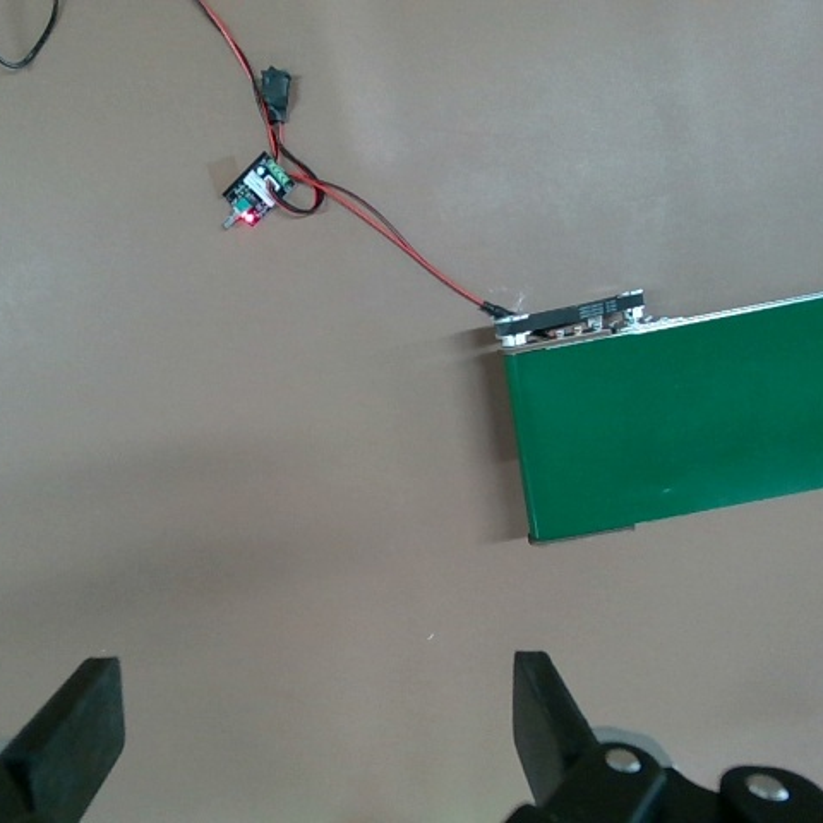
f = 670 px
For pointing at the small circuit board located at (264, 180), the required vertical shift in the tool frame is up.
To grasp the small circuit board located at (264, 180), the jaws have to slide left.
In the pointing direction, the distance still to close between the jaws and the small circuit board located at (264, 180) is 38.4 cm.
